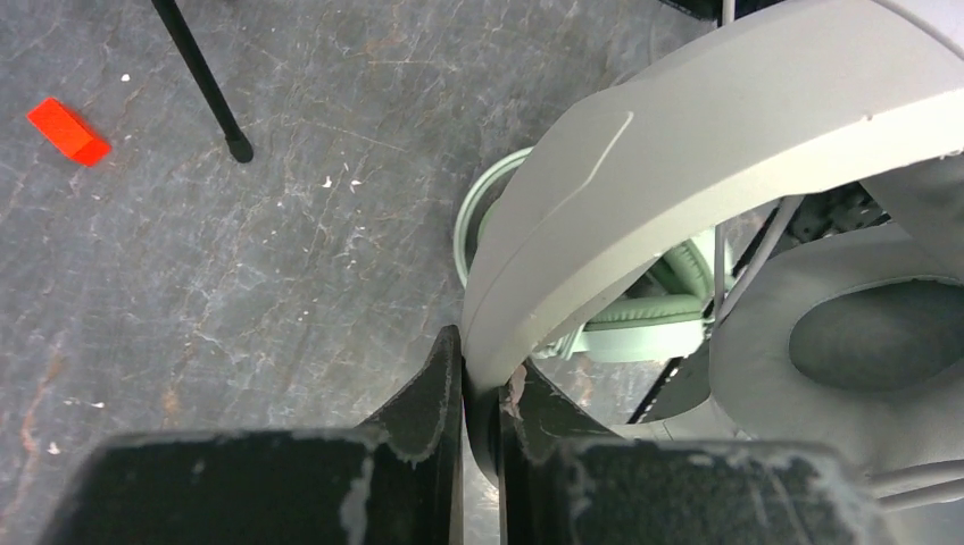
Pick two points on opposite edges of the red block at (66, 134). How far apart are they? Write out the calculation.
Real span ≈ 2.9 cm
Endpoints: (55, 146), (80, 120)
Apparent span = √((80 - 55)² + (146 - 120)²) = 36 px
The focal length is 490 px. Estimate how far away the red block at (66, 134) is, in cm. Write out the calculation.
Distance from the camera = focal length · real span / apparent span = 490 · 2.9 / 36 = 39.5 cm
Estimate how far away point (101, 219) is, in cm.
42.4
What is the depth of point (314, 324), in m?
0.433
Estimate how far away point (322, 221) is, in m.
0.442
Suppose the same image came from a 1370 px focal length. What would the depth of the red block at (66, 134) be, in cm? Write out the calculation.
Distance from the camera = focal length · real span / apparent span = 1370 · 2.9 / 36 = 110.4 cm
